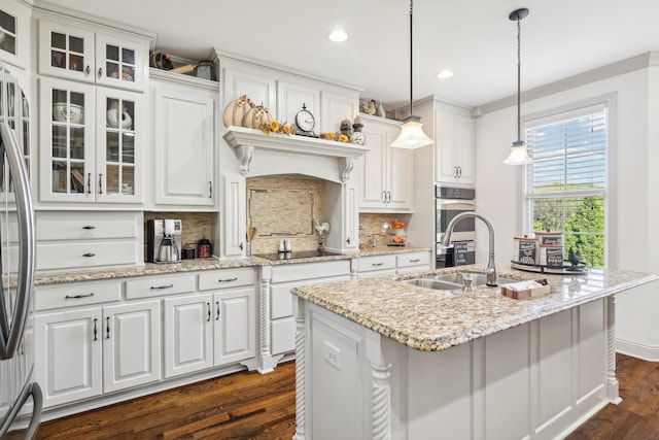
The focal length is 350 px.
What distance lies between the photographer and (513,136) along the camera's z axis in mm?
4109

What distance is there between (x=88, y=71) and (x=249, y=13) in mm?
1225

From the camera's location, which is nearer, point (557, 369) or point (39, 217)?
point (557, 369)

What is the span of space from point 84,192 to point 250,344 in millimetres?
1713

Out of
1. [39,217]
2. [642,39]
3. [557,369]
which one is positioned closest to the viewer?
[557,369]

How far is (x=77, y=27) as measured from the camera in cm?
245

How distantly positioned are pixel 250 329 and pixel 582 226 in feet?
11.4

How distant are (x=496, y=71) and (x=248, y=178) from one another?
8.75 feet

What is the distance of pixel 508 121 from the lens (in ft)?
13.7

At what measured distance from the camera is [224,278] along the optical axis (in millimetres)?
2834

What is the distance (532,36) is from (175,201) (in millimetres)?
3164

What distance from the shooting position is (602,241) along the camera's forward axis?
3461 mm

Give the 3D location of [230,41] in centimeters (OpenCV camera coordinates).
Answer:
(-81, -145, 284)

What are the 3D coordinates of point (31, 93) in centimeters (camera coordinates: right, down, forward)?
(-197, -84, 230)

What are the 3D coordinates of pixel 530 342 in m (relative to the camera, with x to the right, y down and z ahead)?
(1.03, 0.63, 1.79)

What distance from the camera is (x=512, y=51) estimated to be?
300cm

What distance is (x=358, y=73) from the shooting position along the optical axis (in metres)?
3.47

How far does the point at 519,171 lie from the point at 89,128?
4.25m

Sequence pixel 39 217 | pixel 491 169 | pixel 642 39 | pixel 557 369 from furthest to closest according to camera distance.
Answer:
pixel 491 169 > pixel 642 39 > pixel 39 217 > pixel 557 369

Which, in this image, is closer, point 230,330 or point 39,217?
point 39,217

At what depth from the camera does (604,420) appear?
2.20 meters

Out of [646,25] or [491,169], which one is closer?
[646,25]

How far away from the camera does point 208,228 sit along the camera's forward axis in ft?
10.9
